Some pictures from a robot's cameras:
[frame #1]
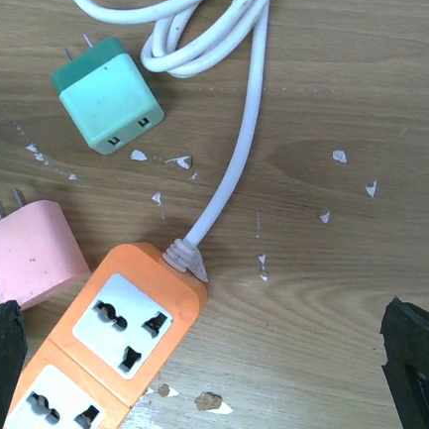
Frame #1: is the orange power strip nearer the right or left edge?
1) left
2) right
1)

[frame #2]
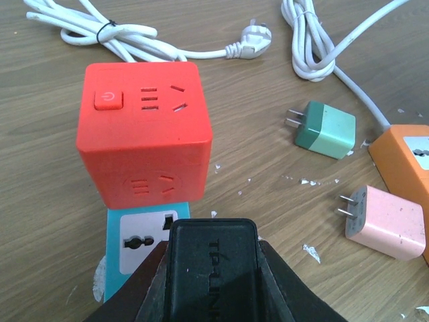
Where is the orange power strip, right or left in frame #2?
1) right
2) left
1)

